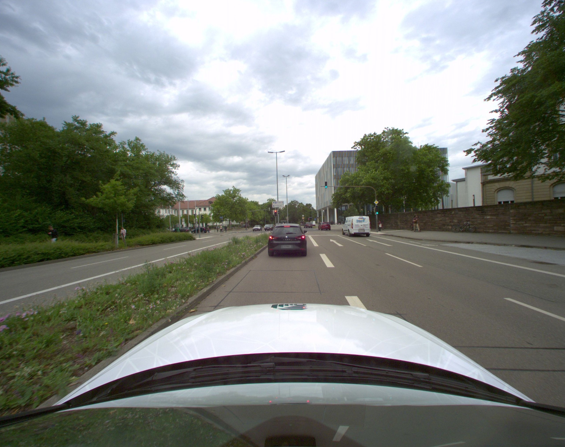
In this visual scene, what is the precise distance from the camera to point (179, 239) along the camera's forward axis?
22.7 m

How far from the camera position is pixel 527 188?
26.0 metres

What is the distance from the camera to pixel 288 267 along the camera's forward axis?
720 centimetres

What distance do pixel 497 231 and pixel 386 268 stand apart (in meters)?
16.3

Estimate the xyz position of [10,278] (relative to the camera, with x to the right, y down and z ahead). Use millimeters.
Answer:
(-9643, 1918, 7747)

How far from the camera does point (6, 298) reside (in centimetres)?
507

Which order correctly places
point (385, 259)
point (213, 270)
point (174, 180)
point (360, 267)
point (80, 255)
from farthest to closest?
point (174, 180)
point (80, 255)
point (385, 259)
point (360, 267)
point (213, 270)

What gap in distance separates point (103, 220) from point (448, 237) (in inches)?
1260

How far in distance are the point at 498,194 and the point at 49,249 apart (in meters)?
44.9

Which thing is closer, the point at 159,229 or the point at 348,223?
the point at 348,223

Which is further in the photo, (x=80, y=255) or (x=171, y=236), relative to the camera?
(x=171, y=236)

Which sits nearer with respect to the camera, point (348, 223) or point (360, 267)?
point (360, 267)

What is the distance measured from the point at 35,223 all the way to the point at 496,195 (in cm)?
4964

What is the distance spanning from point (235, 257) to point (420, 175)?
34.5 metres

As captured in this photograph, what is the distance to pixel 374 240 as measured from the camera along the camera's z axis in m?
16.3

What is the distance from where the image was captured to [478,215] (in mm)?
17651

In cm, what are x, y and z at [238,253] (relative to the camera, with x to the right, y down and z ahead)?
(-188, 126, 915)

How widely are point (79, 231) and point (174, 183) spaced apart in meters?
21.2

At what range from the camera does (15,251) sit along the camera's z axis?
33.0 ft

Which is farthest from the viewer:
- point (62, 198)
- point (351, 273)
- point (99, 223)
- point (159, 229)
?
point (159, 229)

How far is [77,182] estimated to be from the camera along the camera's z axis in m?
18.9

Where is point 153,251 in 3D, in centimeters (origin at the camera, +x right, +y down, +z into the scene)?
(-865, 184, 1455)

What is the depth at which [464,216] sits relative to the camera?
1899cm
